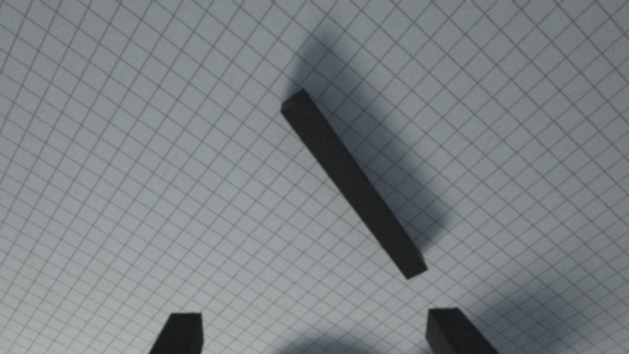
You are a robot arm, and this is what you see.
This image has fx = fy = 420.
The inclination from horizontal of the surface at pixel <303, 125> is 0°.
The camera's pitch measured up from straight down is 26°.
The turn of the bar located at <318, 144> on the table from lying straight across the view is 56°.
